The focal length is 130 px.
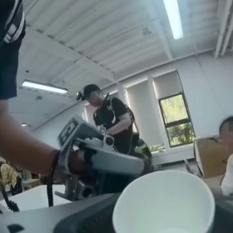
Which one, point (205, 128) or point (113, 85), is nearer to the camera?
point (205, 128)

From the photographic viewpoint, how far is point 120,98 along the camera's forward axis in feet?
12.517

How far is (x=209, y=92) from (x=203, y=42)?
127.0 centimetres

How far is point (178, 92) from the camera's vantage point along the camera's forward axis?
9.907 ft

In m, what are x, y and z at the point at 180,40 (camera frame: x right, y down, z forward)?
(1.265, -1.758, 2.387)

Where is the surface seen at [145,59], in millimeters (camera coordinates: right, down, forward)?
(680, -1484, 3124)

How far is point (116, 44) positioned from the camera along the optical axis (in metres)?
2.515

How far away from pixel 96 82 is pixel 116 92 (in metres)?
0.652

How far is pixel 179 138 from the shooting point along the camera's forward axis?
296.5 centimetres

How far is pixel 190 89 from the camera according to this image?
2.687 metres

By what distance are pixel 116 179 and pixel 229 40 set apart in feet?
11.700

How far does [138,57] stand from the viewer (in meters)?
3.034

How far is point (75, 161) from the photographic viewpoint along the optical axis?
20.6 centimetres

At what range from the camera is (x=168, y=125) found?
315.4 cm

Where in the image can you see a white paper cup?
[164,222]

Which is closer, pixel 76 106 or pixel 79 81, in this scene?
pixel 79 81

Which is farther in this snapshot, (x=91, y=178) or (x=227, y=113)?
(x=227, y=113)

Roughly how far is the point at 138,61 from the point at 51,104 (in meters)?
3.334
